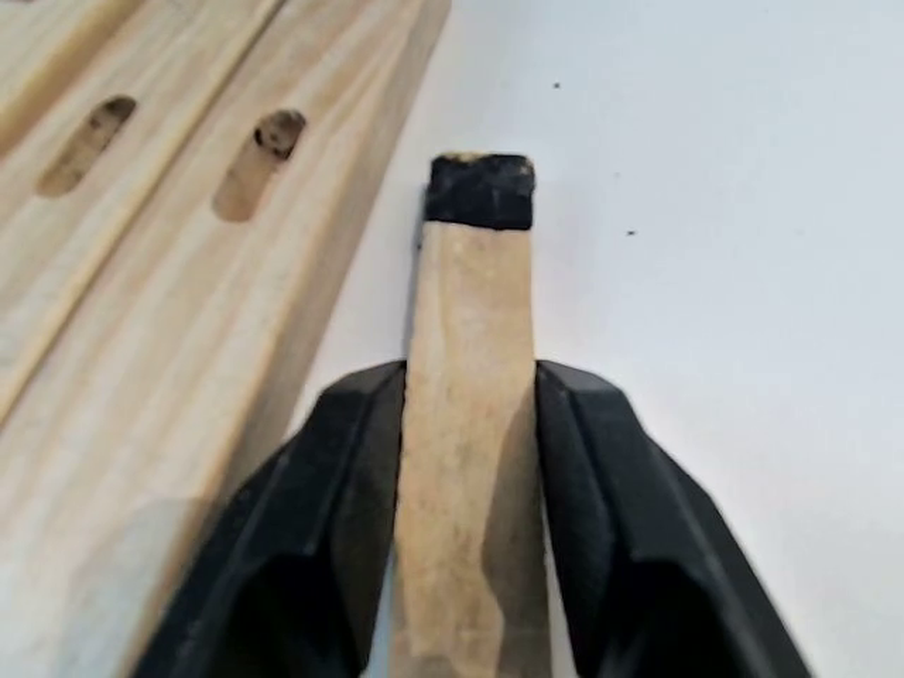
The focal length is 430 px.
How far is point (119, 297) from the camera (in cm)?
8.9
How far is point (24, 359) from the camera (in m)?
0.081
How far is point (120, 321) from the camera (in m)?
0.087
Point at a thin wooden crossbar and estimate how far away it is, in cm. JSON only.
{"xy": [473, 325], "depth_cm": 9.6}
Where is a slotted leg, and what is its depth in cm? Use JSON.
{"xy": [212, 281], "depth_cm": 9.0}
